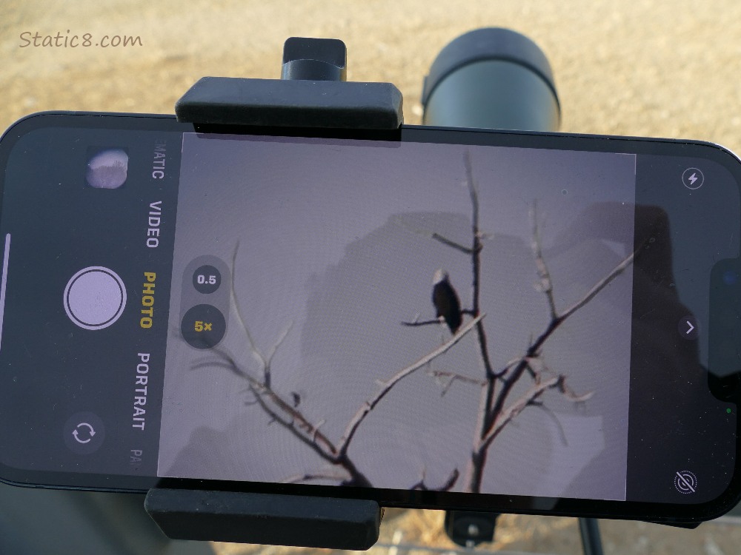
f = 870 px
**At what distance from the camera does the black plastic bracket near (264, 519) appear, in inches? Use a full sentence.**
The range from the camera to the black plastic bracket near (264, 519) is 6.5 inches.

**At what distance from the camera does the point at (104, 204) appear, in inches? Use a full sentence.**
The range from the camera to the point at (104, 204) is 6.8 inches.

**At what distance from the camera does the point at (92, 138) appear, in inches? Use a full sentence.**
The range from the camera to the point at (92, 138) is 6.9 inches.

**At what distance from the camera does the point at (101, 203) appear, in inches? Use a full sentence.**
The range from the camera to the point at (101, 203) is 6.8 inches.

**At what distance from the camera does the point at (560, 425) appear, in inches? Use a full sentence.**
The range from the camera to the point at (560, 425) is 6.8 inches.

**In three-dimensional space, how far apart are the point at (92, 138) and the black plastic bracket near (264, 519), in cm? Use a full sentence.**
A straight line from the point at (92, 138) to the black plastic bracket near (264, 519) would be 8.3 centimetres long.

